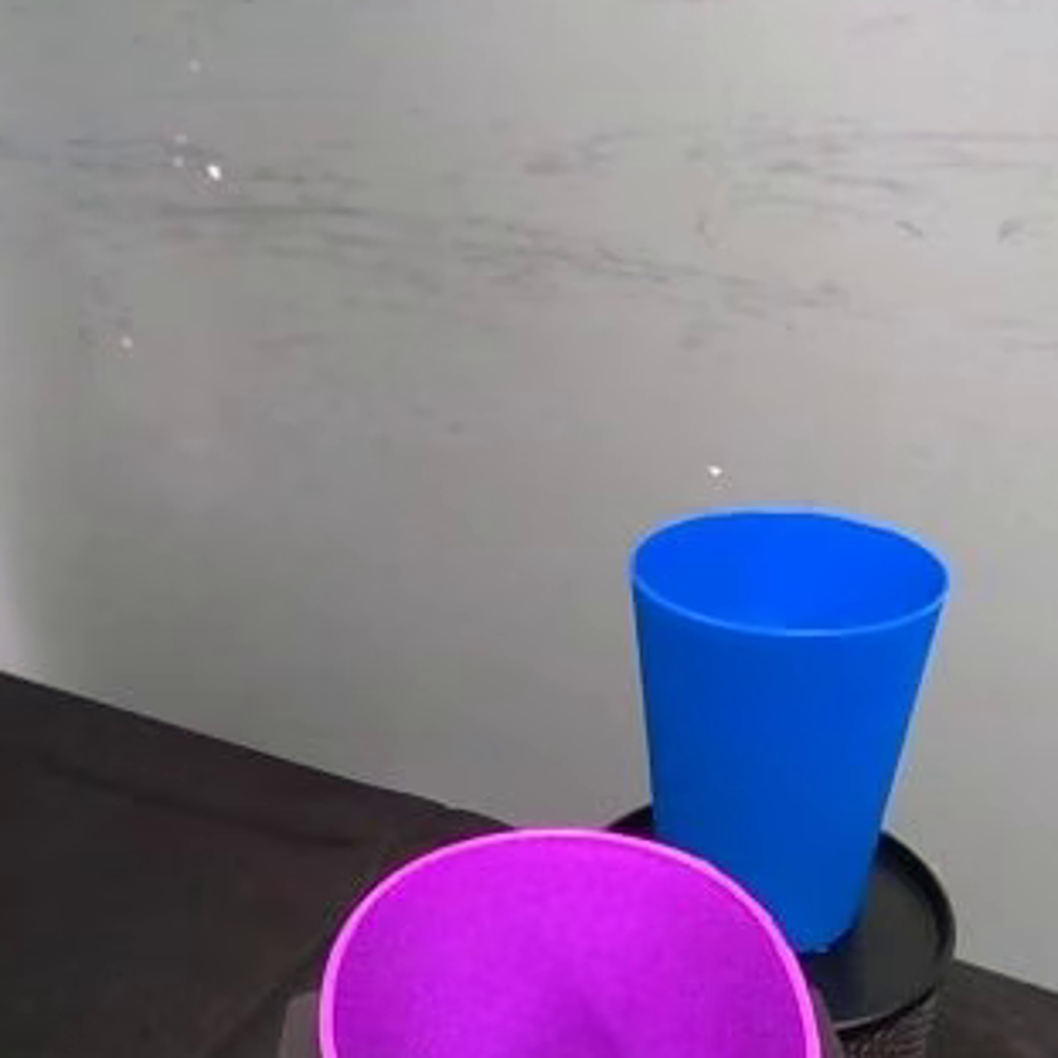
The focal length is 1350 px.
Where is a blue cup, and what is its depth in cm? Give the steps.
Location: (780, 709)
Edge pixels: (639, 679), (901, 755)
Apparent span = √((901 - 639)² + (755 - 679)²) = 273 px
Physical span ≈ 5.4 cm
Distance = focal length × physical span / apparent span = 1350 × 5.4 / 273 = 26.7 cm
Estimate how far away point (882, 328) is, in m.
0.653
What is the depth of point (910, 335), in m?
0.647
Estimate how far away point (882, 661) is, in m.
0.249
